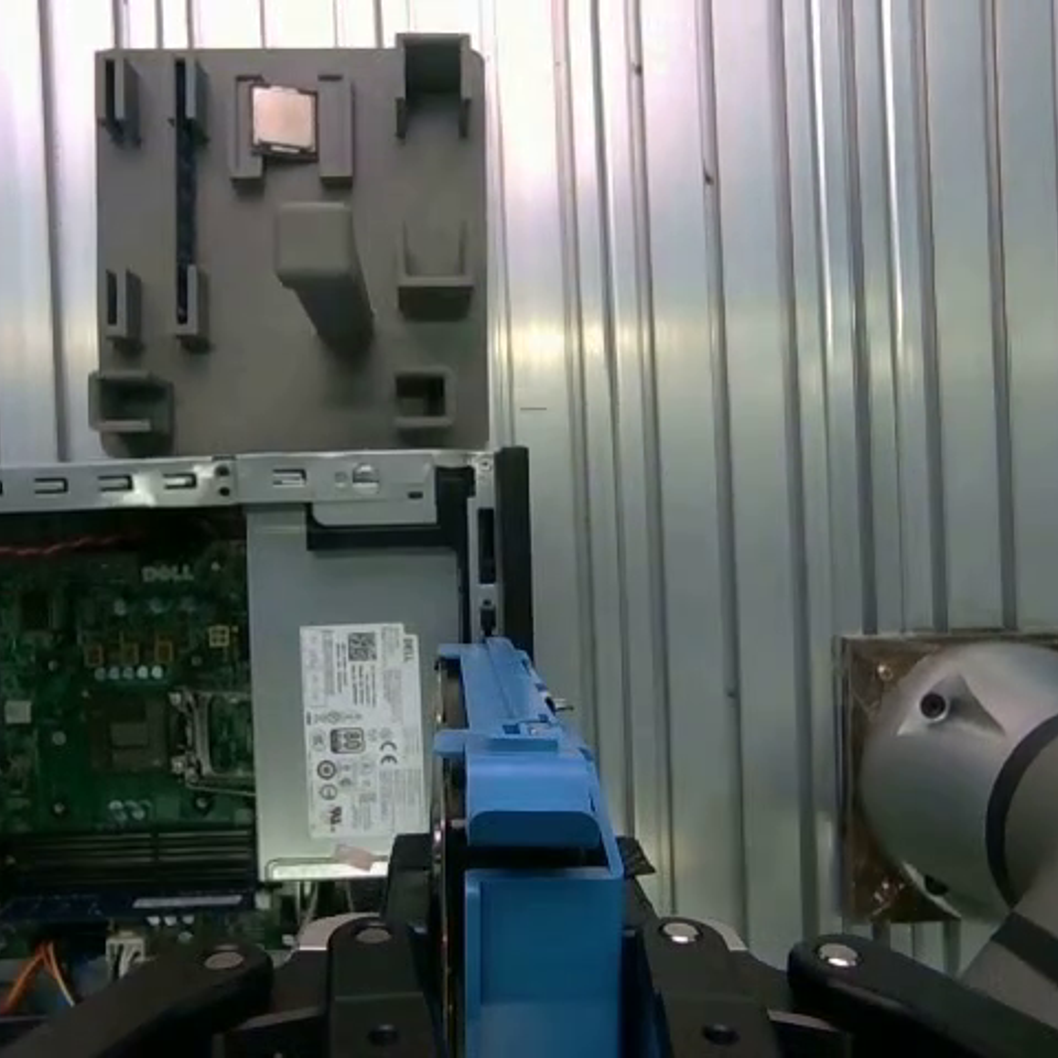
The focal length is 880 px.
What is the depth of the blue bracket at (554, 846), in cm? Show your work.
True size ≈ 2.0 cm
Edges: (468, 856), (612, 841)
Size in the image = √((612 − 468)² + (856 − 841)²) = 145 px
Depth = focal length × true size / size in the image = 880 × 2.0 / 145 = 12.1 cm
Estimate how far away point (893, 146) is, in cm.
48.4
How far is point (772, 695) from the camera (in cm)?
48.4
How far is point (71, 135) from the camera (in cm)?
47.2
